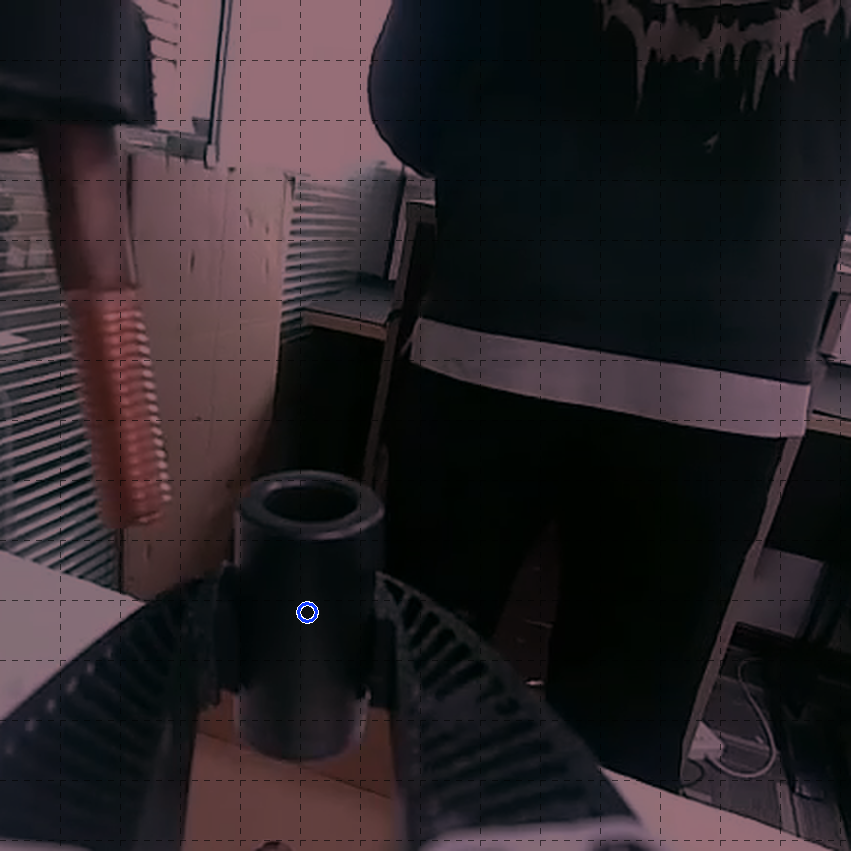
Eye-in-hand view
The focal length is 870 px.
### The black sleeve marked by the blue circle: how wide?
Width-wise, the black sleeve marked by the blue circle comes in at 2.2 centimetres.

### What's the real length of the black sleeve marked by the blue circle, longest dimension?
Based on the photo, the length of the black sleeve marked by the blue circle is estimated at 4.6 centimetres.

